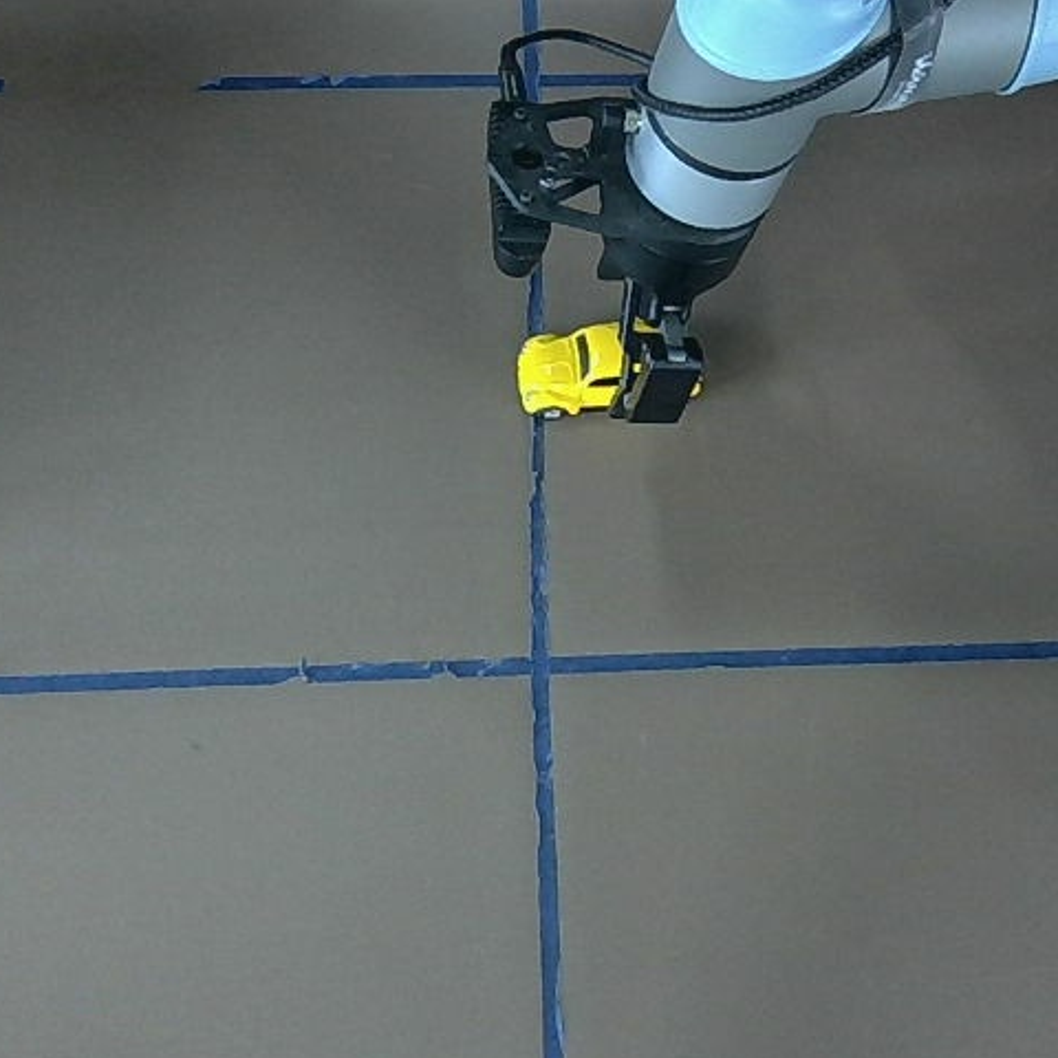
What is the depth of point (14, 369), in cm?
89.1
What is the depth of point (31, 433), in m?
0.877
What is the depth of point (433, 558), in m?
0.858
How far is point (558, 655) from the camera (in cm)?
83.6
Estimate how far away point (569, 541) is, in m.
0.861
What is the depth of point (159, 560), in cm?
84.9
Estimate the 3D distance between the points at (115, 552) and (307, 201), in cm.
25.4
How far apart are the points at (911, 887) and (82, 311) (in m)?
0.584
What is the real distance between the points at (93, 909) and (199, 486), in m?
0.238
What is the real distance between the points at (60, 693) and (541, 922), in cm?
28.6
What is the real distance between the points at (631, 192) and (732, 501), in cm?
23.5
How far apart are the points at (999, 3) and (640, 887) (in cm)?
46.1
